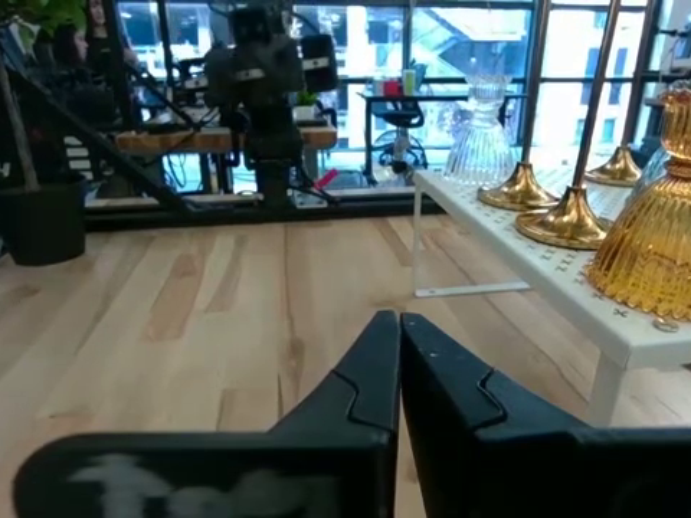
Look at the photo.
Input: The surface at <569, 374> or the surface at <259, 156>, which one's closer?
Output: the surface at <569, 374>
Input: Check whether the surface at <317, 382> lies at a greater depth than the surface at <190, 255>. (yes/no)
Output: no
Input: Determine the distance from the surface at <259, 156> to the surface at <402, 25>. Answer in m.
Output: about 2.937 metres
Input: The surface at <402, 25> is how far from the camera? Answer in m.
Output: about 3.184 metres
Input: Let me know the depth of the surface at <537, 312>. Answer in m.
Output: about 0.472 metres
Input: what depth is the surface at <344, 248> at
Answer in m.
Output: about 0.643 metres
